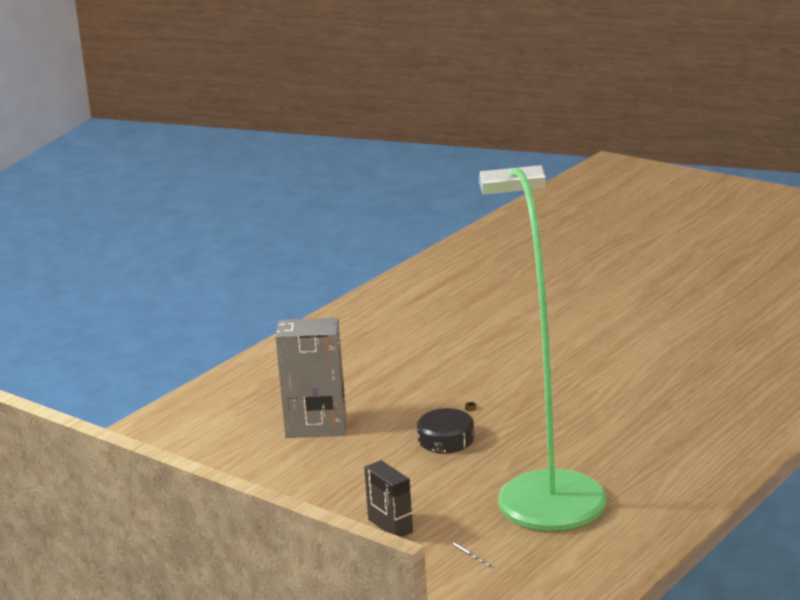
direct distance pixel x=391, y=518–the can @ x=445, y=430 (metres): 0.24
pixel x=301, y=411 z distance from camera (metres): 2.60
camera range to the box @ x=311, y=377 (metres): 2.58
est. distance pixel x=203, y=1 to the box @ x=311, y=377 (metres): 3.59
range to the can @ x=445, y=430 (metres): 2.54
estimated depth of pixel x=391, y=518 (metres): 2.33
